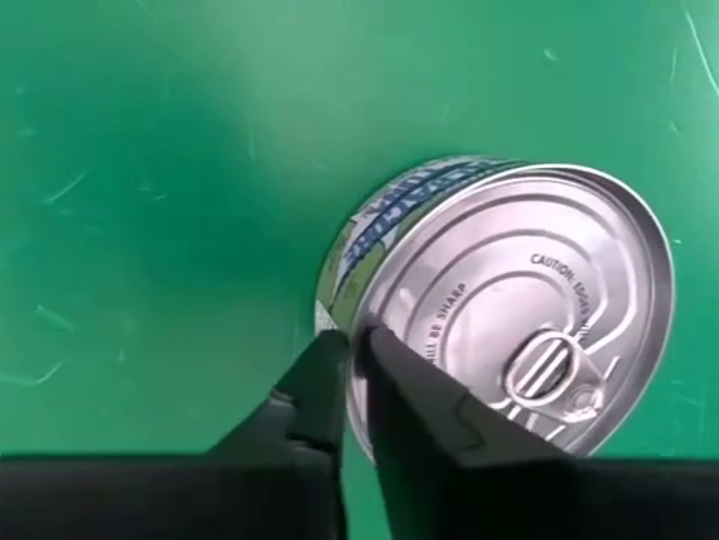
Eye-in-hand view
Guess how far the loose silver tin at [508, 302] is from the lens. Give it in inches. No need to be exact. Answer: Maybe 5 inches.
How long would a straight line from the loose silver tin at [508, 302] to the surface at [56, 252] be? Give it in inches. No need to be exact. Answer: Somewhere around 4 inches.
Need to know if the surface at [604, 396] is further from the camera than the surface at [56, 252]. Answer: Yes
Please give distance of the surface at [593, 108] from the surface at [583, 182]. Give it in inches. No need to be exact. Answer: Around 1 inch, point to point.
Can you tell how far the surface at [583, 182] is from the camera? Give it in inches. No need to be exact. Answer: About 4 inches.
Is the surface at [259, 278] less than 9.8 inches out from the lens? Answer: Yes
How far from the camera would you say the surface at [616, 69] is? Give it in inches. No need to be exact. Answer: Somewhere near 5 inches.
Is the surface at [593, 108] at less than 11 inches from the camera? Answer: Yes
